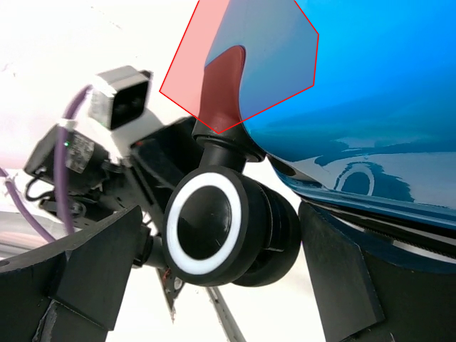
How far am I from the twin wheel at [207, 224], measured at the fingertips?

0.8 inches

